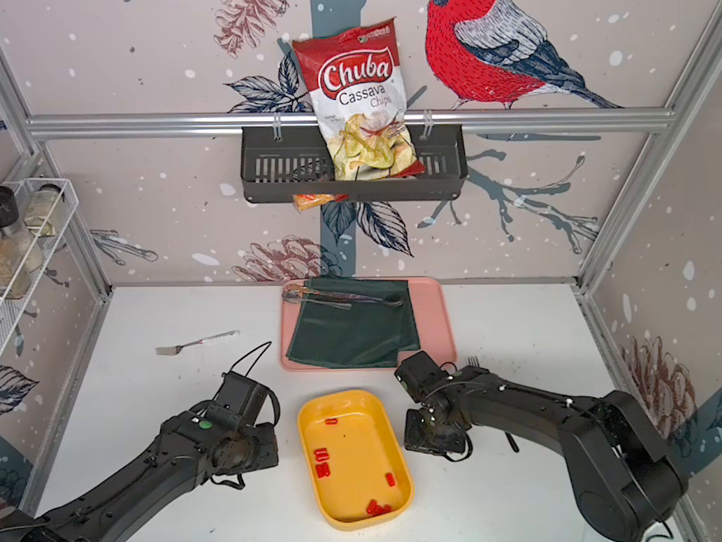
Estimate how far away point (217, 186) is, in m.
1.092
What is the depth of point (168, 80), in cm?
91.6
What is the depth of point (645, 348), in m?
1.063
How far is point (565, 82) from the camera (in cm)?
93.0
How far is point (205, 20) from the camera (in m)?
0.848
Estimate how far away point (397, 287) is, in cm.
122.2
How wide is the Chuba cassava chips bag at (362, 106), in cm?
16.0
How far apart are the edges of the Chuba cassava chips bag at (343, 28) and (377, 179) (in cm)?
24.7
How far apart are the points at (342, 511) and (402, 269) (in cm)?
62.0
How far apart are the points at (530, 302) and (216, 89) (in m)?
0.833
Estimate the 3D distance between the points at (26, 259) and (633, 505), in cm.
85.5
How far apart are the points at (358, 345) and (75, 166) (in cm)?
69.1
